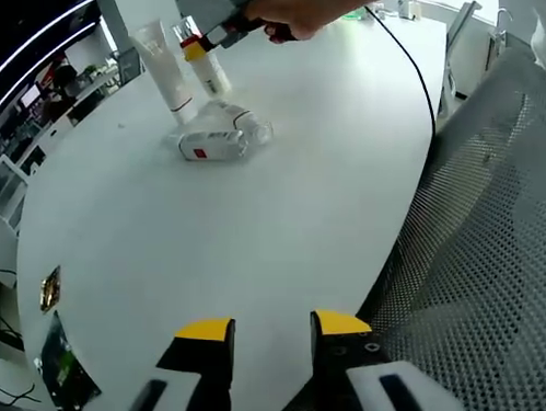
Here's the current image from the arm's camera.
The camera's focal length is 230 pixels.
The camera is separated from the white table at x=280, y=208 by 20.9 cm.
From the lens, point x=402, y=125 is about 24.9 cm away.
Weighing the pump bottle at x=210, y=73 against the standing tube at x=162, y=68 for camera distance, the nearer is the standing tube.
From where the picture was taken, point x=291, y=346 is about 13.7 cm away.
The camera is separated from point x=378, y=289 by 15.2 cm.
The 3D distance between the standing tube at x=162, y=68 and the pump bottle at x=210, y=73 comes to 8.8 cm.
